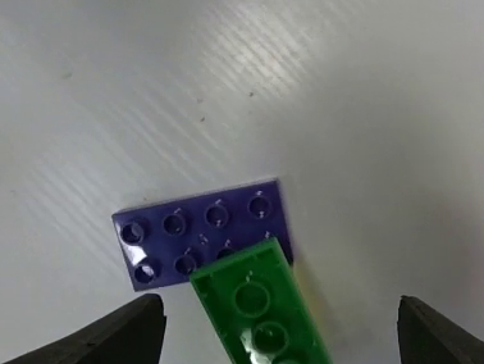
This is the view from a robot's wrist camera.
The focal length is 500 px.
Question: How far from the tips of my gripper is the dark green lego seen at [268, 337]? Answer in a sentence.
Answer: The Euclidean distance from the gripper fingertips to the dark green lego seen at [268, 337] is 33 mm.

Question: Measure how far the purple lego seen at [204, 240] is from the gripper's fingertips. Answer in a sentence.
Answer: From the fingertips, the distance to the purple lego seen at [204, 240] comes to 53 mm.

